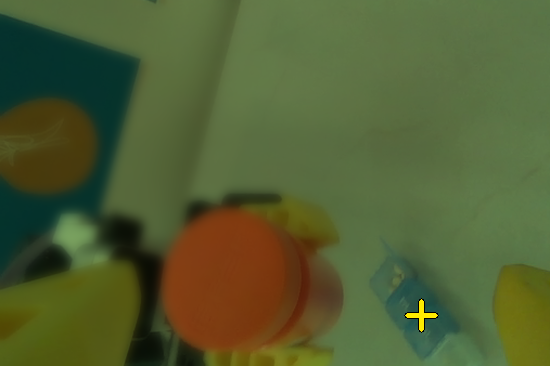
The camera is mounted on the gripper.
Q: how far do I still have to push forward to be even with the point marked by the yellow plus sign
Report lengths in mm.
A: 189 millimeters
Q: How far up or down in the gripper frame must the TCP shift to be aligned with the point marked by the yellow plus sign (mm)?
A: down by 236 millimeters
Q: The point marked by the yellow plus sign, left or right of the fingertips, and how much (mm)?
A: right by 93 millimeters
